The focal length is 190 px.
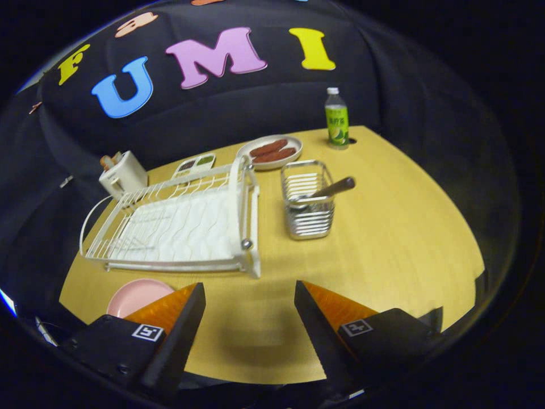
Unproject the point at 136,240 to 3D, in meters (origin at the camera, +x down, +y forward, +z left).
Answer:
(0.096, 0.351, 0.322)

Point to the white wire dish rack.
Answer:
[176, 227]

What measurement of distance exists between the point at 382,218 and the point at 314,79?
0.68 m

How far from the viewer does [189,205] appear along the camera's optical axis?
40.9cm

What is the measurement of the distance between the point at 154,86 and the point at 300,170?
700 mm

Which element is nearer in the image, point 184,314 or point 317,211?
point 184,314

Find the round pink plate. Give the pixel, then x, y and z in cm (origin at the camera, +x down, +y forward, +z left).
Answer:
[137,295], at (19.4, 23.5, 24.5)

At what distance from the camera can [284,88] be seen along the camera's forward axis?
1.993 feet

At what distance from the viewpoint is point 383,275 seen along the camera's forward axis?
216 millimetres

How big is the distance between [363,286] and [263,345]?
160mm

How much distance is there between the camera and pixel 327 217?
0.845 ft

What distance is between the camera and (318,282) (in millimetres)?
232

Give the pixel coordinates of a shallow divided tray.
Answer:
(193, 165)

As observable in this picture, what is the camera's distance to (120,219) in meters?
0.44

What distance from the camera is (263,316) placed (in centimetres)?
20.2

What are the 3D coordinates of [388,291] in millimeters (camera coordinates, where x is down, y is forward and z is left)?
(133, 194, -167)

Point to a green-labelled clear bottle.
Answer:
(336,119)

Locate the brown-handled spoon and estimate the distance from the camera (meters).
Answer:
[330, 188], 0.212 meters

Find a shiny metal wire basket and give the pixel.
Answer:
(308, 210)

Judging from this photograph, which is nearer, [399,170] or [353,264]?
[353,264]

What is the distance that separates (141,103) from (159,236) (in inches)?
26.57

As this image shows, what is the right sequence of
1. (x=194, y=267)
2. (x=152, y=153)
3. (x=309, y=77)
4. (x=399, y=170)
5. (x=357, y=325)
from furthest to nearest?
(x=152, y=153) > (x=309, y=77) > (x=399, y=170) > (x=194, y=267) > (x=357, y=325)

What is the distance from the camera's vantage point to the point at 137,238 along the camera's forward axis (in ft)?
1.17
